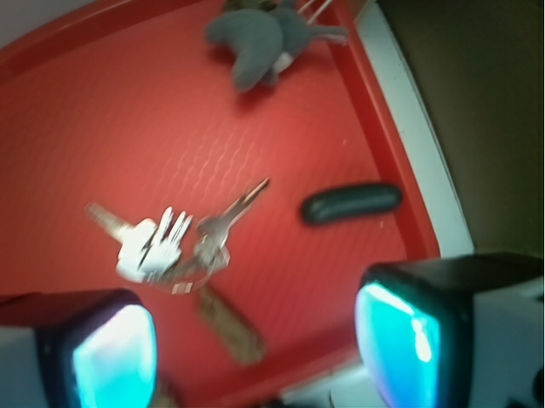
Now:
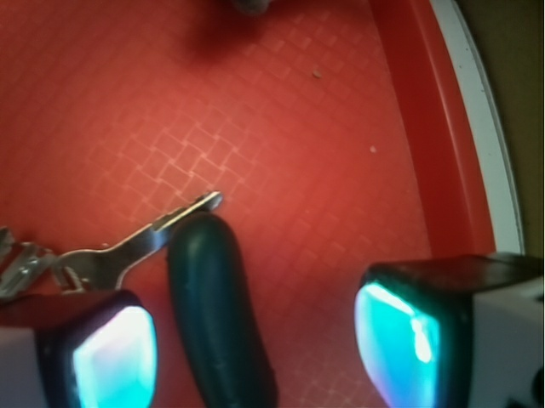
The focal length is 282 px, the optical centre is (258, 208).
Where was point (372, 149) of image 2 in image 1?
[344, 141]
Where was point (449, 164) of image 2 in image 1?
[386, 144]
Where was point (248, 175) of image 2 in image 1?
[280, 167]
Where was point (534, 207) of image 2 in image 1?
[454, 156]
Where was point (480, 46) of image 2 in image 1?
[408, 61]
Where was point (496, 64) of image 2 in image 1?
[419, 71]
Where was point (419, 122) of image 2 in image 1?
[368, 123]
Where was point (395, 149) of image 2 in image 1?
[357, 139]
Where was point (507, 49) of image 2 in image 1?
[424, 62]
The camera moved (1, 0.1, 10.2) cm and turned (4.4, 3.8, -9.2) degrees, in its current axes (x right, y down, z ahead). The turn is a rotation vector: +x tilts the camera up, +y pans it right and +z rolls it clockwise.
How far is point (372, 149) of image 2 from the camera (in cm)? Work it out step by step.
Match in image 1: (344, 141)
Lens distortion: small
Without the rotation = (344, 141) rotated by (-4.4, -3.8, 9.2) degrees = (331, 177)
Shift in x = 331 - 372 = -41 px
Pixels from centre = 331 - 258 = 73 px
Depth = (focal length × move right - pixels from centre × move ahead) / shift = (282 × 1 - 73 × 10.2) / (-41) = (282 - 744.6) / (-41) = -462.6 / (-41) = 11.3 cm
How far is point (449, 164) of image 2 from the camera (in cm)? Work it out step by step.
Match in image 1: (386, 144)
Lens distortion: too large to triangulate
Depth by eye ≈ 10.4 cm
